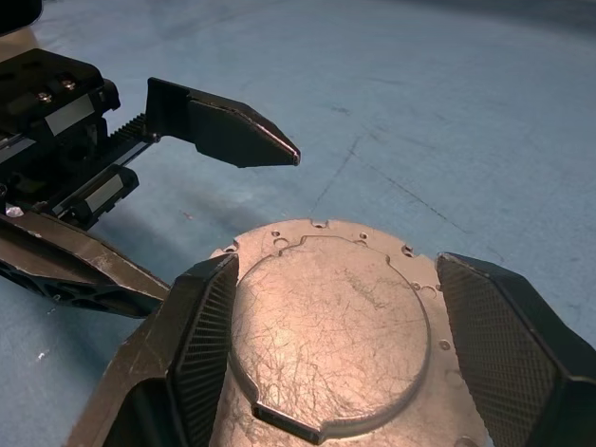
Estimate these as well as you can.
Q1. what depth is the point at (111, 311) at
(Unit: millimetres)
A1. approximately 107 mm

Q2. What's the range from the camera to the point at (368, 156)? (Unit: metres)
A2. approximately 0.240 m

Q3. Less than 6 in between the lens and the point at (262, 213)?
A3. no

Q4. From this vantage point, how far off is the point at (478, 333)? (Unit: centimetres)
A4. approximately 8.2 cm

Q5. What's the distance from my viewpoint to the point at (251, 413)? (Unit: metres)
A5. approximately 0.085 m

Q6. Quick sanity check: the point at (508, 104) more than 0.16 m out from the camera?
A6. yes

